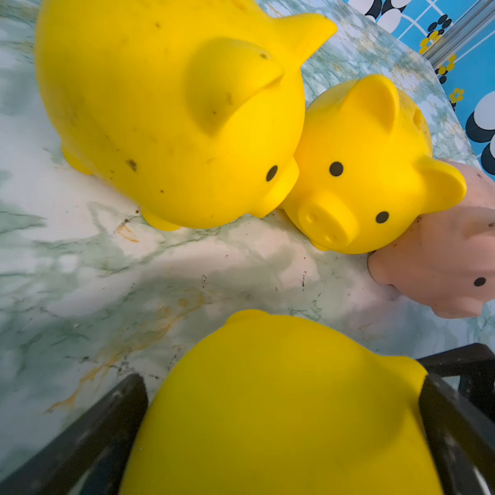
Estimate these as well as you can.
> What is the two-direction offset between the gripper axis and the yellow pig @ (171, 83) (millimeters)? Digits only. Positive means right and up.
(-34, 88)
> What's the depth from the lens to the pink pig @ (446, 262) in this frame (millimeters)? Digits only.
193
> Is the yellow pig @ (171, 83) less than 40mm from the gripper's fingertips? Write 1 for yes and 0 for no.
0
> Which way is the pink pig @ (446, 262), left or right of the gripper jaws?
right
